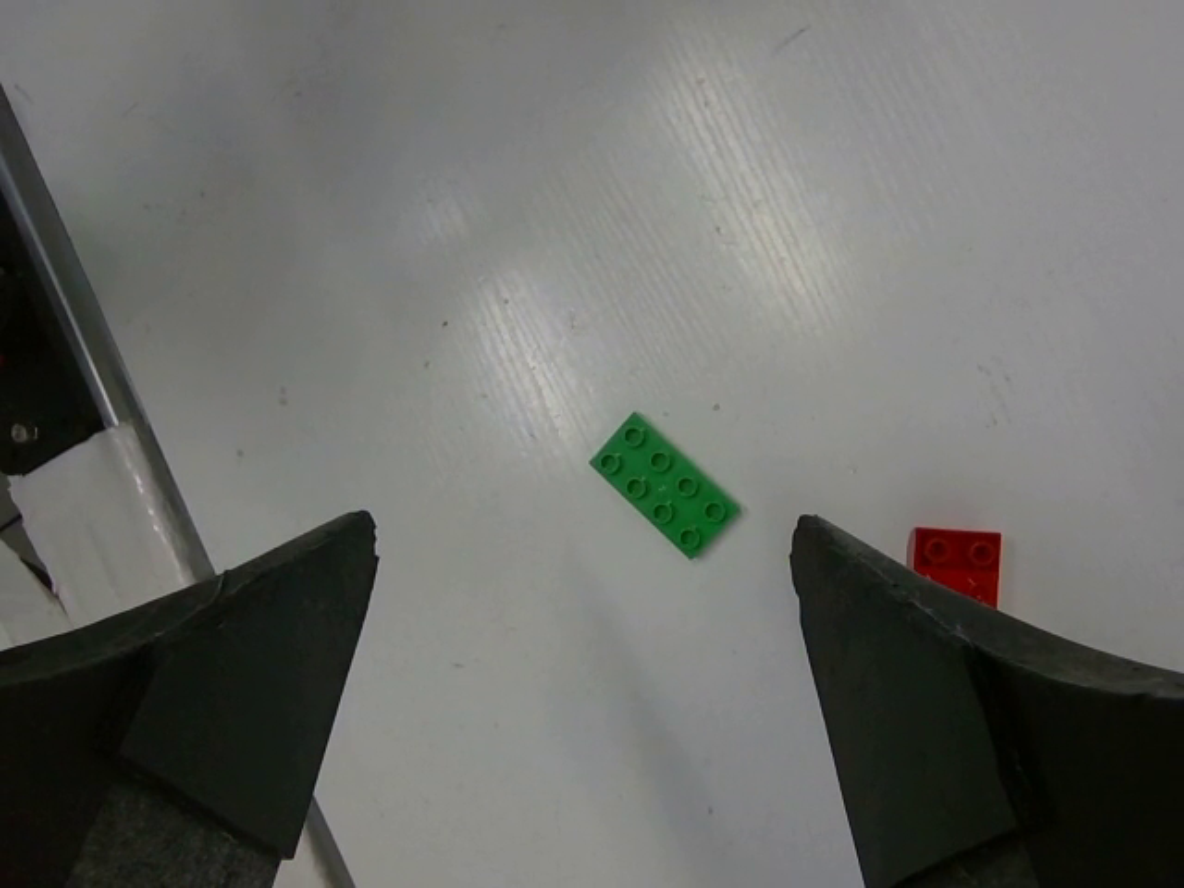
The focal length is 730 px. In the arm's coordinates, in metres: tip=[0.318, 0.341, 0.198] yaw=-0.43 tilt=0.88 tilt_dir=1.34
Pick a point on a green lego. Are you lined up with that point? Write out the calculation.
Green lego: pixel (679, 500)
Where the gripper would land if it went straight down: (693, 475)
Gap right in the image ≈ -0.005 m
Gap up in the image ≈ -0.011 m
Image right, in the arm's axes = (cos(yaw), sin(yaw)) = (cos(-0.43), sin(-0.43)) = (0.909, -0.417)
Image up, in the arm's axes = (-sin(yaw), cos(yaw)) = (0.417, 0.909)
Move = gap right · image right + gap up · image up = -0.005 · (0.909, -0.417) + (-0.011) · (0.417, 0.909) = (-0.009, -0.008) m
Goal = tip + move = (0.318, 0.341) + (-0.009, -0.008) = (0.309, 0.333) m
Length of the move = √((-0.009)² + (-0.008)²) = 0.012 m
Lined up (within 0.02 m)? 0.012 < 0.02, so yes
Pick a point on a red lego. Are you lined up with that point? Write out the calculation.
Red lego: pixel (959, 559)
Where the gripper would land if it went straight down: (693, 475)
Gap right in the image ≈ 0.108 m
Gap up in the image ≈ -0.031 m
Image right, in the arm's axes = (cos(yaw), sin(yaw)) = (cos(-0.43), sin(-0.43)) = (0.909, -0.417)
Image up, in the arm's axes = (-sin(yaw), cos(yaw)) = (0.417, 0.909)
Move = gap right · image right + gap up · image up = 0.108 · (0.909, -0.417) + (-0.031) · (0.417, 0.909) = (0.085, -0.073) m
Goal = tip + move = (0.318, 0.341) + (0.085, -0.073) = (0.403, 0.268) m
Length of the move = √(0.085² + (-0.073)²) = 0.112 m
Lined up (within 0.02 m)? 0.112 ≥ 0.02, so no
